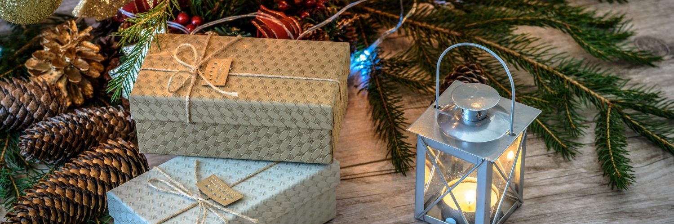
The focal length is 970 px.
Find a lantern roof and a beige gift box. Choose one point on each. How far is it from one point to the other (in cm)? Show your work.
Lantern roof: at (473, 129), depth: about 70.9 cm
Beige gift box: at (257, 109), depth: about 72.5 cm
Gap in the image plane: about 16.0 cm
Depth gap = 72.5 - 70.9 = 1.6 cm
Straight-line distance = sqrt(gap in the image plane^2 + depth gap^2) = sqrt(16.0^2 + 1.6^2) = 16.1 cm
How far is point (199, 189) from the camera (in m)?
0.726
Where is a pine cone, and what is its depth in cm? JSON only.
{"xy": [75, 133], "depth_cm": 81.4}
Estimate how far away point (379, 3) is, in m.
0.987
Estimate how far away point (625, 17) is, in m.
1.059
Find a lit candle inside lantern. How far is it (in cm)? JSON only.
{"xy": [467, 195], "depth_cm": 76.3}
